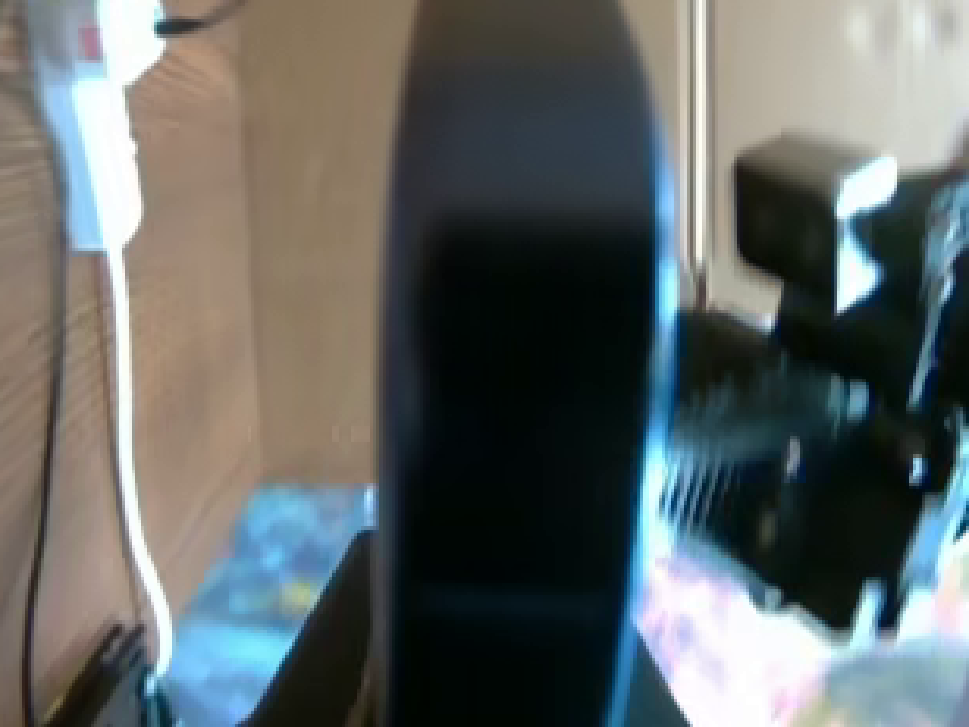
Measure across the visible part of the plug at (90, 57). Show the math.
Physical size ≈ 6.4 cm
Endpoints: (37, 68), (160, 44)
Apparent size = sqrt((160 - 37)^2 + (68 - 44)^2) = 125 px
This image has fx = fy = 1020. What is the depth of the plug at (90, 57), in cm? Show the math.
Depth = focal length * physical size / apparent size = 1020 * 6.4 / 125 = 52.2 cm
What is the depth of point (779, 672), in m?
1.040
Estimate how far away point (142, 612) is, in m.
0.662
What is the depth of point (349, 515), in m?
1.056
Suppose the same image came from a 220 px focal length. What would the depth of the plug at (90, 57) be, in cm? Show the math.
Depth = focal length * physical size / apparent size = 220 * 6.4 / 125 = 11.3 cm
